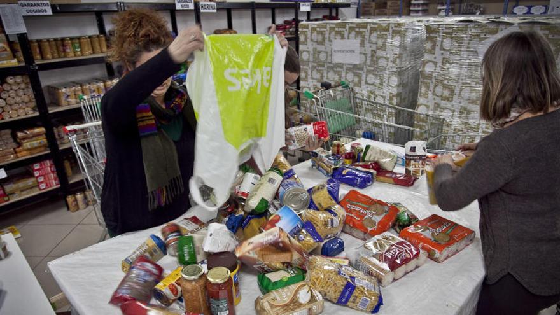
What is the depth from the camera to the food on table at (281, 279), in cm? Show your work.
Opposite edges: (258, 287), (305, 271)
Actual size across the view ≈ 15.3 cm
Size in pixels = √((305 − 258)² + (287 − 271)²) = 50 px
Focal length ≈ 340 px
Depth = focal length × actual size ÷ size in pixels = 340 × 15.3 ÷ 50 = 104.0 cm
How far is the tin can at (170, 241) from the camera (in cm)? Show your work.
Opposite edges: (166, 224), (177, 255)
Actual size across the view ≈ 12.5 cm
Size in pixels = √((177 − 166)² + (255 − 224)²) = 33 px
Depth = focal length × actual size ÷ size in pixels = 340 × 12.5 ÷ 33 = 128.8 cm
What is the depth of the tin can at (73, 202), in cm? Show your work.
Opposite edges: (70, 194), (74, 211)
Actual size across the view ≈ 19.3 cm
Size in pixels = √((74 − 70)² + (211 − 194)²) = 17 px
Depth = focal length × actual size ÷ size in pixels = 340 × 19.3 ÷ 17 = 386.0 cm
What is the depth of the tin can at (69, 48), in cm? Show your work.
Opposite edges: (66, 37), (70, 57)
Actual size across the view ≈ 21.2 cm
Size in pixels = √((70 − 66)² + (57 − 37)²) = 20 px
Depth = focal length × actual size ÷ size in pixels = 340 × 21.2 ÷ 20 = 360.4 cm
